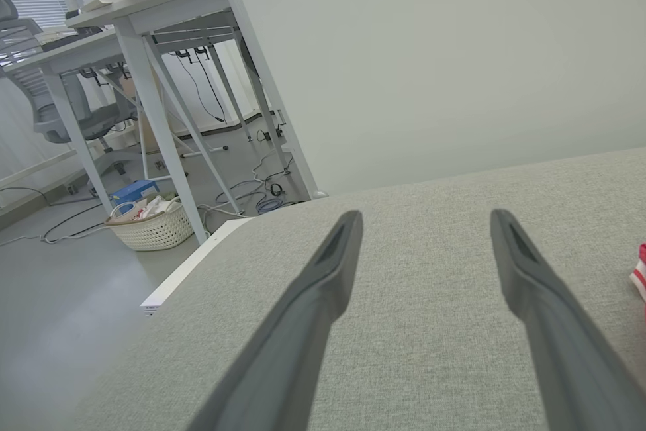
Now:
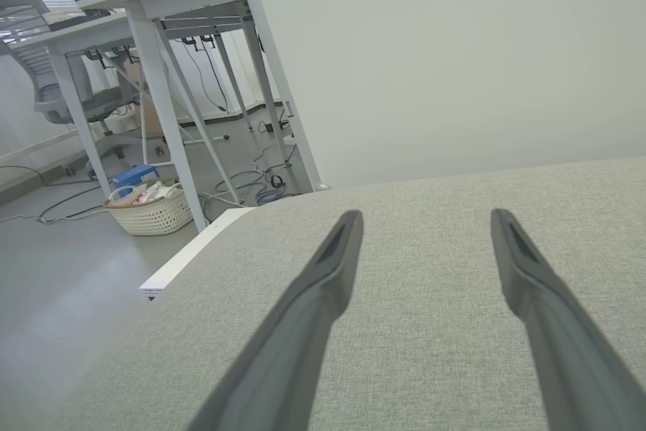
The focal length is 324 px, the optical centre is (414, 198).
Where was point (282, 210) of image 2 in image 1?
[276, 221]
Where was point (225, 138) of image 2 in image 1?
[224, 148]
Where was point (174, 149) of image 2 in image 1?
[170, 163]
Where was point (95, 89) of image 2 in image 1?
[93, 106]
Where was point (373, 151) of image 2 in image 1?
[368, 156]
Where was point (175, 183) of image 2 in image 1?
[174, 196]
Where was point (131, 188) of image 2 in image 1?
[131, 204]
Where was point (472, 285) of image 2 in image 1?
[467, 294]
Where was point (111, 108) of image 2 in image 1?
[110, 124]
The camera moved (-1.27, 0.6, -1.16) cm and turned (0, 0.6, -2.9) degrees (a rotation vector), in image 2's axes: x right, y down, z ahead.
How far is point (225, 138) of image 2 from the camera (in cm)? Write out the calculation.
Match in image 1: (224, 148)
Lens distortion: small
Without the rotation = (224, 148) rotated by (0, -0.6, 2.9) degrees = (222, 138)
Shift in x = 222 - 225 = -3 px, too small to triangulate
Depth by eye: about 246.7 cm
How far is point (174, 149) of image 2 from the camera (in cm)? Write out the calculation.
Match in image 1: (170, 163)
Lens distortion: small
Without the rotation = (170, 163) rotated by (0, -0.6, 2.9) degrees = (167, 150)
Shift in x = 167 - 174 = -7 px, too small to triangulate
Depth by eye: about 102.2 cm
